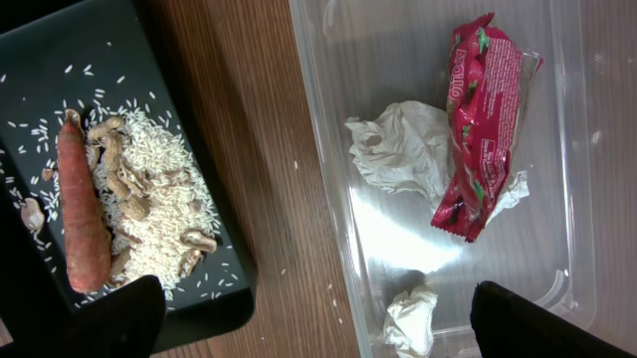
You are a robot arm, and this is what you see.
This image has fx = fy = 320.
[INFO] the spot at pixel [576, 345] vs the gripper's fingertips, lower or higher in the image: lower
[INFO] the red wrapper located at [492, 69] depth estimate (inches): 7.6
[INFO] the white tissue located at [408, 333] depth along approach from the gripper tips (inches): 3.7
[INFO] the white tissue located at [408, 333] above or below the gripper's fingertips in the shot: below
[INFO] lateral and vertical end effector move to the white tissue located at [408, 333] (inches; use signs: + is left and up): [-2.6, -5.4]
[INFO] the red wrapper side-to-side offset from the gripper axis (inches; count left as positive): -4.1
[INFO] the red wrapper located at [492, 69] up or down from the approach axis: up
